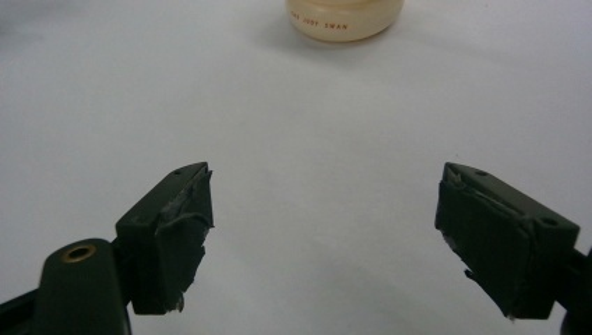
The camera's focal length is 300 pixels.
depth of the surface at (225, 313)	15.1 centimetres.
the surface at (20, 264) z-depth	18.0 centimetres.
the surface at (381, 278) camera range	15.1 centimetres.
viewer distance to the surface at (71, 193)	20.5 centimetres.
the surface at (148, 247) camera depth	6.6 centimetres.
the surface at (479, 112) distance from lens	19.9 centimetres.
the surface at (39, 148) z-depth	23.2 centimetres.
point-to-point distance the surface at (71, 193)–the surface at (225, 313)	14.0 centimetres.
